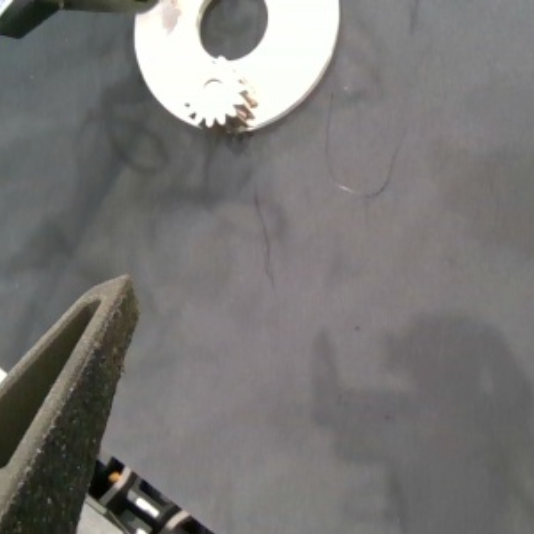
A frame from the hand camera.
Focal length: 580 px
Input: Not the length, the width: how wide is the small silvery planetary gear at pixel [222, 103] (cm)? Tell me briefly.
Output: Around 3.7 cm across.
